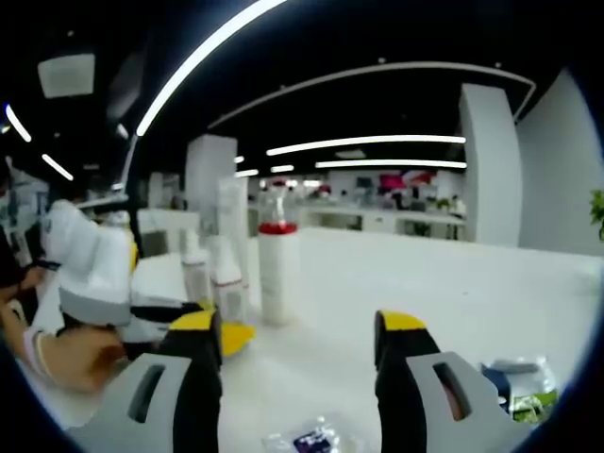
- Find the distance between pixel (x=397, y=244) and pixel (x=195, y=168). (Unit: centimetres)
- Straight line: 421.0 cm.
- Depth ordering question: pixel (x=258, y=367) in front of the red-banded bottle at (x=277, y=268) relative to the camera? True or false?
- True.
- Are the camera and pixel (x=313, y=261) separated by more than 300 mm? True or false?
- True.
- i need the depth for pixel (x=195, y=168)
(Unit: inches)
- Somewhere near 148.0 in.
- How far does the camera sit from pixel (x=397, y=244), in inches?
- Roughly 28.7 in.
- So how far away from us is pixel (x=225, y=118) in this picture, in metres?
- Pixel (x=225, y=118) sits about 3.313 m away.
